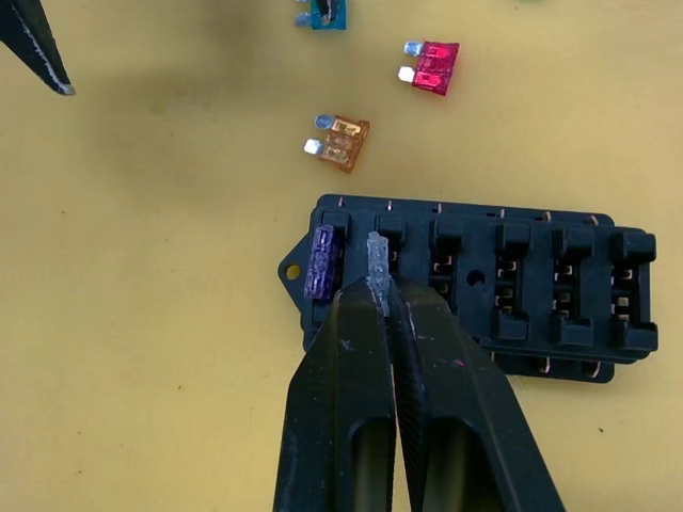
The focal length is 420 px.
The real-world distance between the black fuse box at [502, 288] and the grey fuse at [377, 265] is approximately 4.4 centimeters.
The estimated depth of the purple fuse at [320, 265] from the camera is 12.1 centimeters.
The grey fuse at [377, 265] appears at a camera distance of 10.3 centimeters.
